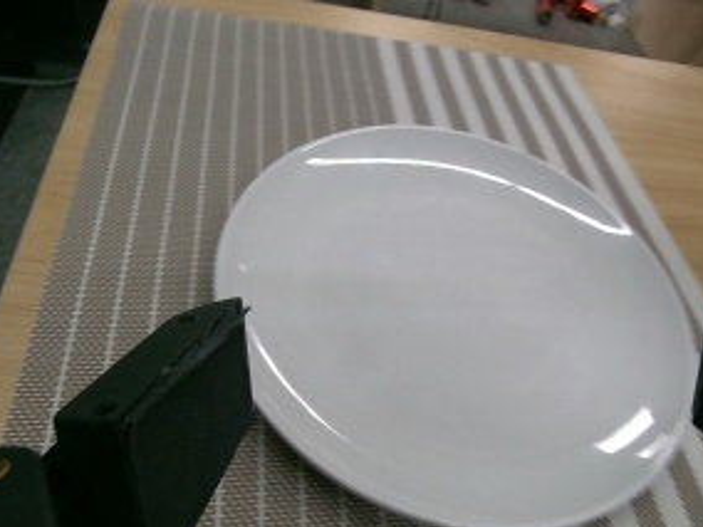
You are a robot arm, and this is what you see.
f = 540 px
To reach the placemat at (x=231, y=87), the plate at (x=474, y=359) would have to move horizontally in the image, toward the left.
In image terms, the vertical direction the plate at (x=474, y=359) must move to reach the placemat at (x=231, y=87) is up.
